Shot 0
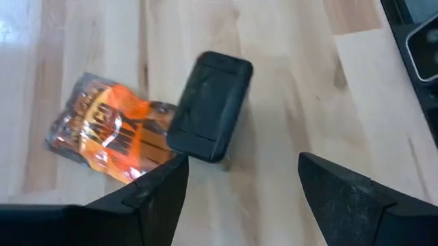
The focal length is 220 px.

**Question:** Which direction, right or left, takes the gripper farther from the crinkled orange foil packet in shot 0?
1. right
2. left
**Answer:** 1

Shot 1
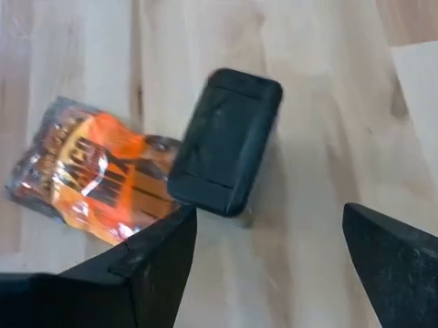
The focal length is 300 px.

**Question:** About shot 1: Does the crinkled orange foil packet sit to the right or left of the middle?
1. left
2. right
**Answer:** 1

